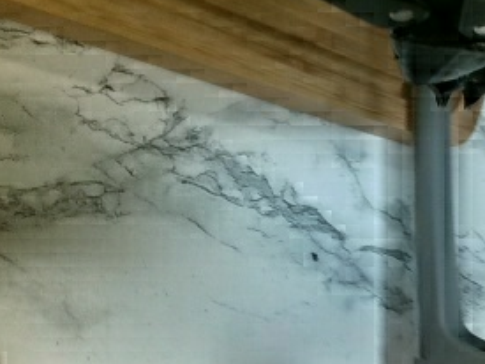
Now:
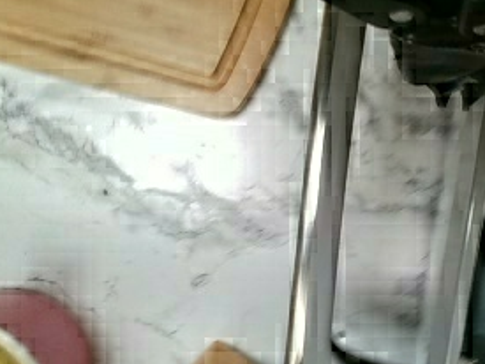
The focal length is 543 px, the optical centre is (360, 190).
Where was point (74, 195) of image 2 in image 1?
[274, 266]
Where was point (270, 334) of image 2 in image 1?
out of view
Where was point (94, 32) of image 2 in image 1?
[319, 29]
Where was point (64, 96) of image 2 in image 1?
[256, 120]
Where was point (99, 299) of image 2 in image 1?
out of view
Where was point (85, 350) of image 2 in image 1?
out of view
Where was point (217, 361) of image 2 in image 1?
out of view
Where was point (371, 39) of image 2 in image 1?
out of view
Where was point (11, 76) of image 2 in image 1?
[182, 90]
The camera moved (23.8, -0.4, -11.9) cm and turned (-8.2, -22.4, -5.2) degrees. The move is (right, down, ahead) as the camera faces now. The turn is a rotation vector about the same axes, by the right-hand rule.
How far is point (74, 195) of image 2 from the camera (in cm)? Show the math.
In image 1: (274, 266)
Lens distortion: small
Corrected for the turn = (274, 266) rotated by (8.2, 22.4, 5.2) degrees = (486, 189)
Parallax in x = 486 - 74 = 412 px
Pixels from centre = 486 - 360 = 126 px
Depth = (focal length · move right - pixels from centre · move ahead) / parallax = (543 · 23.8 - 126 · (-11.9)) / 412 = (12923.4 - (-1499.4)) / 412 = 14422.8 / 412 = 35.0 cm
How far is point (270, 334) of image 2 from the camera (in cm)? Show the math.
In image 1: out of view, so can't triangulate
Estimated depth ≈ 37.8 cm
